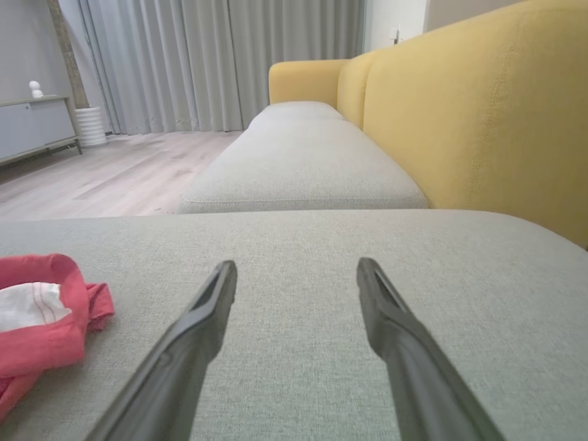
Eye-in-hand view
### Which has the larger distance to the camera, point x=562, y=84 or point x=123, y=144?
Point x=123, y=144.

### camera distance: point x=572, y=160 less than point x=51, y=196? Write 1 for yes and 0 for no.
1

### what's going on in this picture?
a gripper is held over a long grey and yellow sofa in a living room, with a crumpled red and white piece of fabric lying on the seat.

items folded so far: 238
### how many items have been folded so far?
238 items have been folded so far.

### For this image, determine the depth of the yellow backrest at x=500, y=110. Answer in centimetres.
51.9 cm.

### Along the viewing direction, how far away is point x=230, y=21 (centimetres)?
331.1 cm.

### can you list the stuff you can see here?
sofa, red and white cloth, grey curtains, low cabinet, white ribbed pot, wooden floor, gripper fingers

